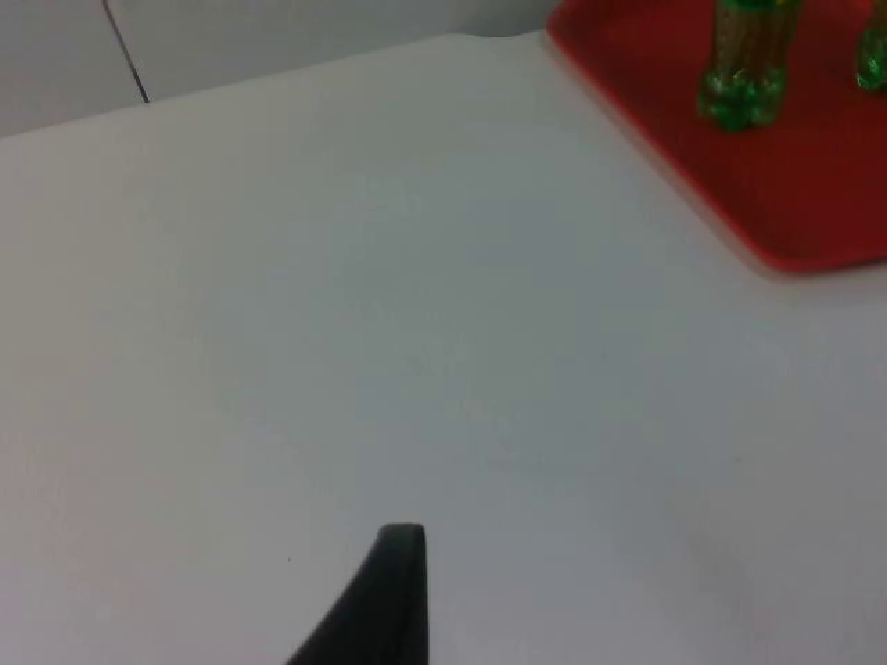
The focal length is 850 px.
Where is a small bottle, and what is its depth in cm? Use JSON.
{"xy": [743, 83], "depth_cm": 59.7}
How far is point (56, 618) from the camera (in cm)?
42.7
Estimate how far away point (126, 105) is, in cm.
71.6
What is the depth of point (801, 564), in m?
0.41
